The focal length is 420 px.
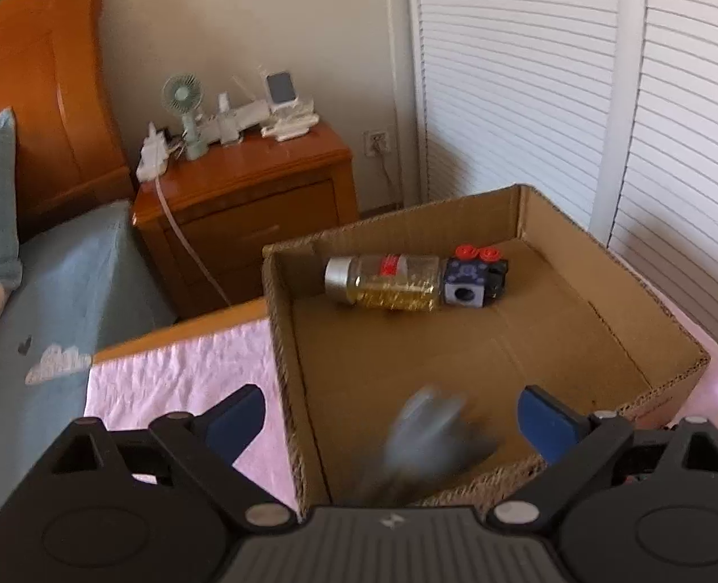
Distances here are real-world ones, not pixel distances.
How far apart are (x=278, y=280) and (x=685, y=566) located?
0.319 metres

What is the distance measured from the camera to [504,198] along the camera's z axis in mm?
377

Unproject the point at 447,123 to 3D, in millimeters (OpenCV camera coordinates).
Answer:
(235, -458, 1070)

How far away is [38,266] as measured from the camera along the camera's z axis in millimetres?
694

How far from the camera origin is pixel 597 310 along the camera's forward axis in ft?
1.006

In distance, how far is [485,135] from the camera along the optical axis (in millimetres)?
917

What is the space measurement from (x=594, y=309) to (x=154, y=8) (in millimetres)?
1139

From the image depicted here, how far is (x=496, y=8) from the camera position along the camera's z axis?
0.684 m

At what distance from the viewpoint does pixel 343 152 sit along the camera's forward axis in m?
0.832

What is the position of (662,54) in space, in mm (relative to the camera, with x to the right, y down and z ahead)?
(381, -306, 372)

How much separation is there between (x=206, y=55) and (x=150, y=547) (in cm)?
115.8

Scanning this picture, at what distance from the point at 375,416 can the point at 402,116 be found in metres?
1.134

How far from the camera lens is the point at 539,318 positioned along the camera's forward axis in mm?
321

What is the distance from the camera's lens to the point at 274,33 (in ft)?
3.162

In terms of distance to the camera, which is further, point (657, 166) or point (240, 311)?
point (657, 166)

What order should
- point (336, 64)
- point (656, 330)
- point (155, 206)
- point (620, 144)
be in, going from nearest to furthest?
point (656, 330) < point (620, 144) < point (155, 206) < point (336, 64)

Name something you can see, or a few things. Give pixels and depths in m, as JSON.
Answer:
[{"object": "cardboard box", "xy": [653, 318], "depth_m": 0.237}]

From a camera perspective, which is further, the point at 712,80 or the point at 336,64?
the point at 336,64
